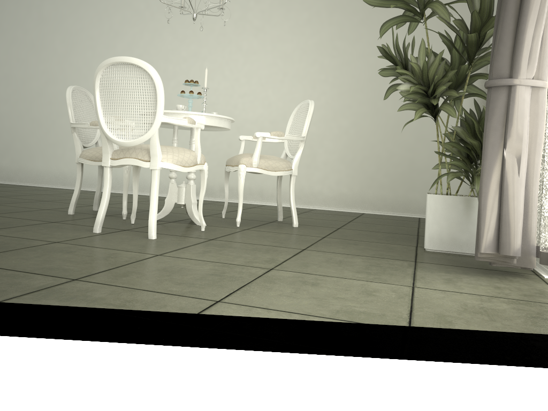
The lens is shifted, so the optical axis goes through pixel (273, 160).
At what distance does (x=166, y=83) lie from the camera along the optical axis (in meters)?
6.42

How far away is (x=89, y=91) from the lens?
679 cm

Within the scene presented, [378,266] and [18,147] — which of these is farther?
[18,147]

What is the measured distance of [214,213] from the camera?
453 cm

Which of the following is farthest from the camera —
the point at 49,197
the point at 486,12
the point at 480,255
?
the point at 49,197

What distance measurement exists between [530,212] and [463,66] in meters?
1.26

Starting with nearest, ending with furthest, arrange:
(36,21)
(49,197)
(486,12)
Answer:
(486,12)
(49,197)
(36,21)

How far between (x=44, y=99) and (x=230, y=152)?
3117 mm

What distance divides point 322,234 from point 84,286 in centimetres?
203

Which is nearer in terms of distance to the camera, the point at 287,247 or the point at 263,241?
the point at 287,247

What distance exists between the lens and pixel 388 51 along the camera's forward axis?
3.25 meters

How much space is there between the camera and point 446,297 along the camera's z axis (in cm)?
181

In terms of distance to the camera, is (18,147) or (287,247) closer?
(287,247)

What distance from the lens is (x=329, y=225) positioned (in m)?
4.04

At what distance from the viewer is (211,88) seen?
6213 millimetres

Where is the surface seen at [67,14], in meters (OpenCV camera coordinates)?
(-3.04, -2.15, 6.95)

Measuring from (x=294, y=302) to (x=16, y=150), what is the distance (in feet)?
22.4

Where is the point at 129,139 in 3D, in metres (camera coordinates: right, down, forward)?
(-0.87, -0.13, 2.85)

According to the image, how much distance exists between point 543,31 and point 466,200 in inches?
42.8

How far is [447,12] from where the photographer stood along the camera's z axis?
276 centimetres

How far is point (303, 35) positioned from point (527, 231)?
416cm

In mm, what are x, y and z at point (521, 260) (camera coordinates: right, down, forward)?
(1180, 477, 2253)

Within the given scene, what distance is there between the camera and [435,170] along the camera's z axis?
210 inches
